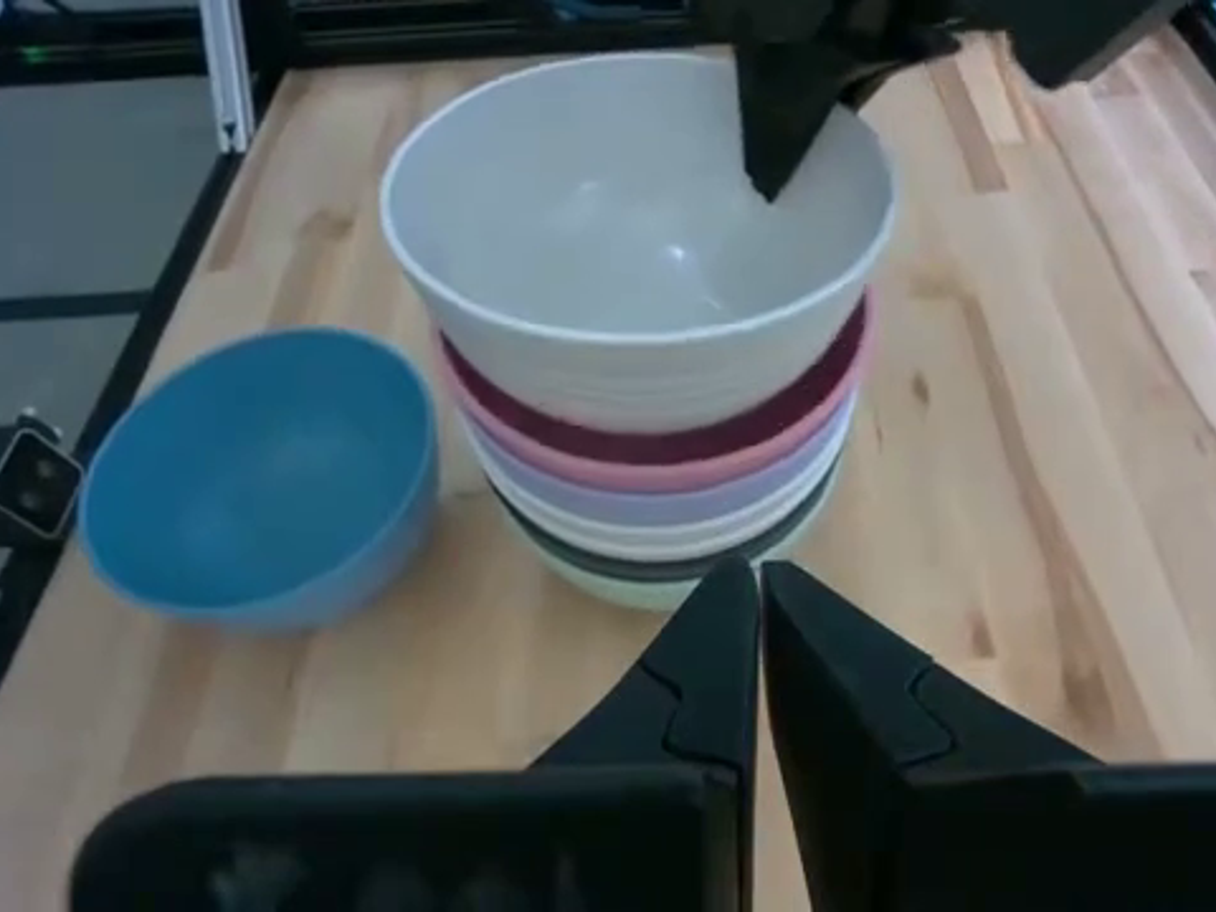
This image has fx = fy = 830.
Check whether the blue bowl near (259, 492) measures more than 20 centimetres from side to side.
a. No
b. Yes
a
What is the distance between the camera and the blue bowl near (259, 492)?
a. 40.6 centimetres
b. 23.2 centimetres
a
